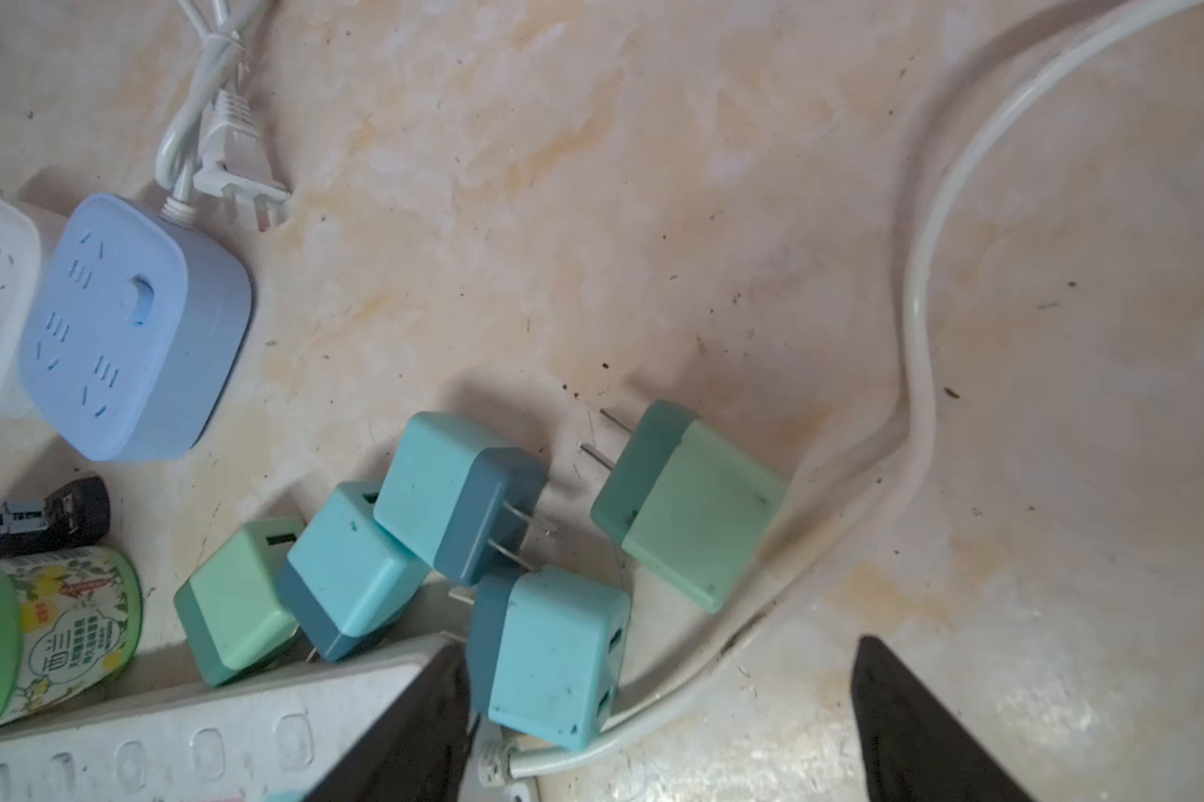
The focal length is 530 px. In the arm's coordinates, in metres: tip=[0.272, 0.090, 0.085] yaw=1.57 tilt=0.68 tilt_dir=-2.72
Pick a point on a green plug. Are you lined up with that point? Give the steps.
Green plug: pixel (686, 505)
Spot straight below the gripper: (710, 602)
Error right in the picture ≈ -0.005 m
Error up in the picture ≈ 0.025 m
Picture right, in the arm's axes = (cos(yaw), sin(yaw)) = (cos(1.57), sin(1.57)) = (0.001, 1.000)
Picture up, in the arm's axes = (-sin(yaw), cos(yaw)) = (-1.000, 0.001)
Move = error right × picture right + error up × picture up = -0.005 × (0.001, 1.000) + 0.025 × (-1.000, 0.001) = (-0.025, -0.005) m
New position = tip + move = (0.272, 0.090) + (-0.025, -0.005) = (0.247, 0.085) m
Distance to move = √((-0.025)² + (-0.005)²) = 0.025 m
Lined up (within 0.02 m)? 0.025 ≥ 0.02, so no
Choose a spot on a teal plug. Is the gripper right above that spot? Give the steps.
Teal plug: pixel (548, 663)
Spot straight below the gripper: (710, 602)
Error right in the picture ≈ -0.049 m
Error up in the picture ≈ -0.019 m
Picture right, in the arm's axes = (cos(yaw), sin(yaw)) = (cos(1.57), sin(1.57)) = (0.001, 1.000)
Picture up, in the arm's axes = (-sin(yaw), cos(yaw)) = (-1.000, 0.001)
Move = error right × picture right + error up × picture up = -0.049 × (0.001, 1.000) + (-0.019) × (-1.000, 0.001) = (0.019, -0.049) m
New position = tip + move = (0.272, 0.090) + (0.019, -0.049) = (0.291, 0.041) m
Distance to move = √(0.019² + (-0.049)²) = 0.053 m
Lined up (within 0.02 m)? 0.053 ≥ 0.02, so no
